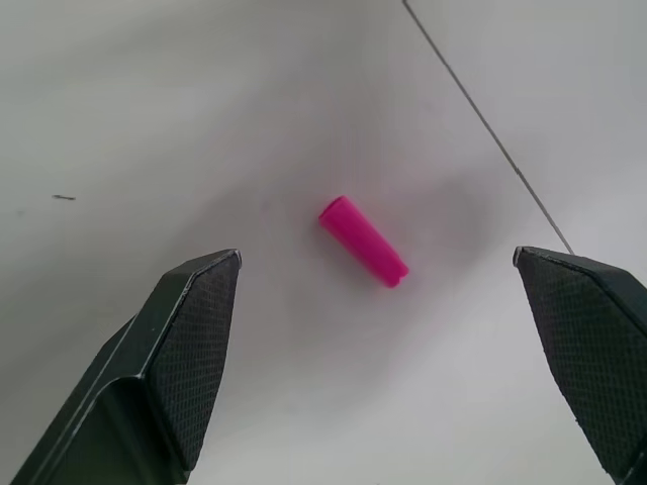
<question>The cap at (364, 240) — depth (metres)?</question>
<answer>Around 0.131m.</answer>
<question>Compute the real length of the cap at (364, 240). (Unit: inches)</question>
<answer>Around 1.4in.</answer>
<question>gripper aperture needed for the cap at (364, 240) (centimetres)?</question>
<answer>Around 1.2cm.</answer>
